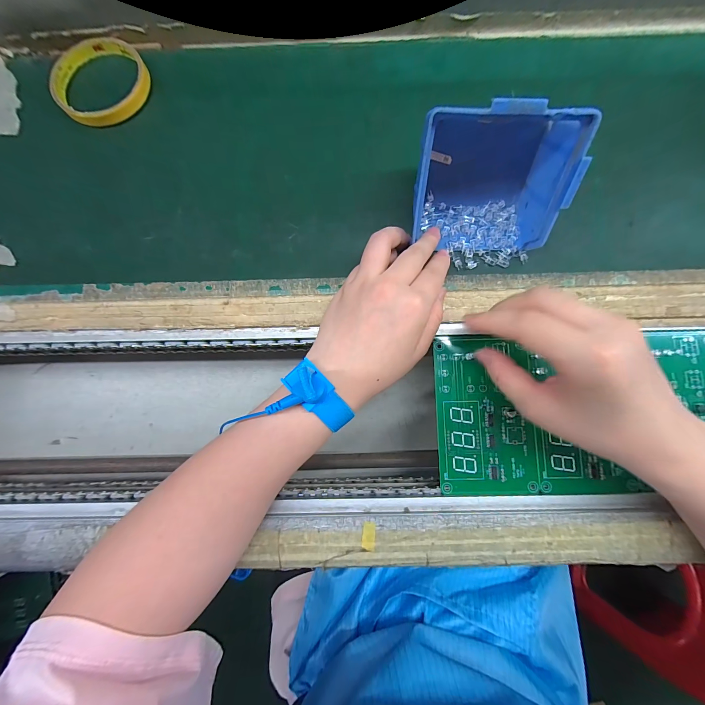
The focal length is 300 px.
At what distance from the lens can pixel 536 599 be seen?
31.0cm

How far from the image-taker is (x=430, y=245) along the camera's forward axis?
23.3cm

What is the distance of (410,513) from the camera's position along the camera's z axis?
227mm

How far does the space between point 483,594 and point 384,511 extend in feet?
0.637

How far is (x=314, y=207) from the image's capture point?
26.0 cm

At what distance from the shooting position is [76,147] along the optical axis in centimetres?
26.3

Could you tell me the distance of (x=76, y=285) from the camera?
24.6 cm

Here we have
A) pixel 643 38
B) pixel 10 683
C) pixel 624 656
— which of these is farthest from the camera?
pixel 624 656

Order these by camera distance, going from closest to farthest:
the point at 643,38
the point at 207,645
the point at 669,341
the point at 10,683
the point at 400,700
the point at 10,683 → the point at 207,645 → the point at 400,700 → the point at 669,341 → the point at 643,38

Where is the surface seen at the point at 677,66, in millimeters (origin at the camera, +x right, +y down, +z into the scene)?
(297, -261, 275)

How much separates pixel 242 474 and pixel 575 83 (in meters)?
0.426

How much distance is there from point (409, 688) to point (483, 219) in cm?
37.6

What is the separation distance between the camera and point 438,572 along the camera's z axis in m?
0.339

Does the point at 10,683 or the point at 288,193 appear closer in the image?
the point at 10,683

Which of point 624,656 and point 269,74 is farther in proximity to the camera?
point 624,656

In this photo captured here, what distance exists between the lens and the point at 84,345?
255mm

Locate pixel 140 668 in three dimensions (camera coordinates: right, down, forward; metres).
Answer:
(-0.117, 0.175, 0.166)

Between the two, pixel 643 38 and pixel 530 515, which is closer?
pixel 530 515

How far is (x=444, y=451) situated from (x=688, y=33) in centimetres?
44.2

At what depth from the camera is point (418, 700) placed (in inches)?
8.88

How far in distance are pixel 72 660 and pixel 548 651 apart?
1.265ft

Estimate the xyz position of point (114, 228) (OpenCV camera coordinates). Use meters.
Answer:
(-0.200, -0.104, 0.253)

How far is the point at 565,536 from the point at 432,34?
0.443 m
